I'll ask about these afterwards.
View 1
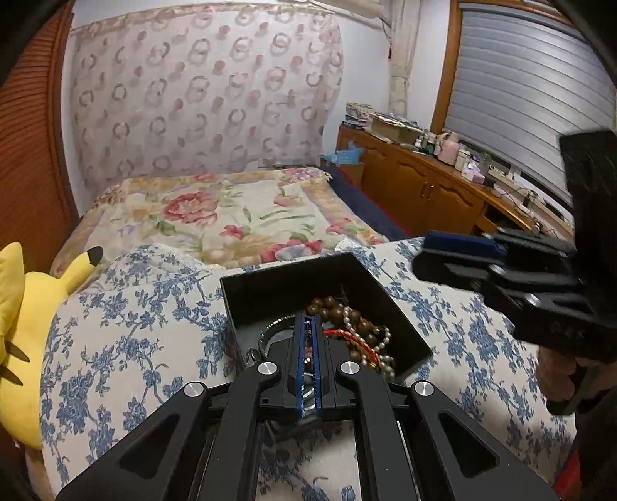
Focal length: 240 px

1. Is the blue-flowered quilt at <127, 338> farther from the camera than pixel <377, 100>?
no
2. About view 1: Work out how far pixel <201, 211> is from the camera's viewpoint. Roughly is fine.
The depth is 90 centimetres.
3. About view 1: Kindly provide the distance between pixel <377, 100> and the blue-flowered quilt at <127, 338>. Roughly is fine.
Estimated: 249 centimetres.
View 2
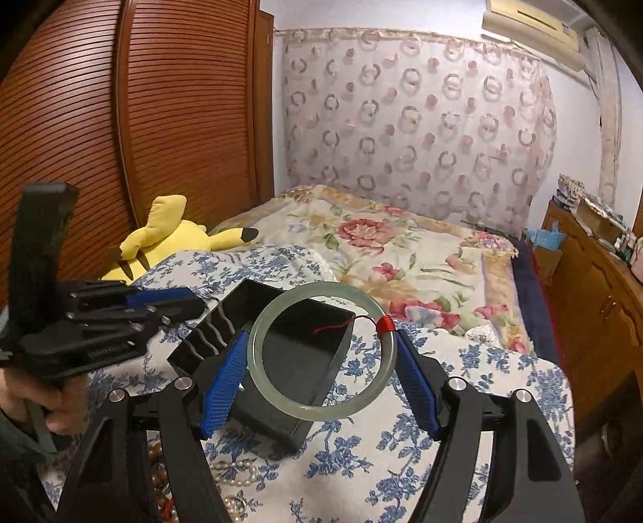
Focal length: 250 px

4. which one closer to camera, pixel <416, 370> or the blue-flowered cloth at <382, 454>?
Pixel <416, 370> is the nearer one.
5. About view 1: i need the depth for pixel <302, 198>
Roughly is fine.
Looks like 108 centimetres.
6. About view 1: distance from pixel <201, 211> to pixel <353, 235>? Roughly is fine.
Straight line: 62 centimetres.
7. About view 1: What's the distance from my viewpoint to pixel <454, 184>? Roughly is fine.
115 centimetres from the camera.
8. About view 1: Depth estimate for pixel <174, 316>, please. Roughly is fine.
Roughly 21 centimetres from the viewpoint.
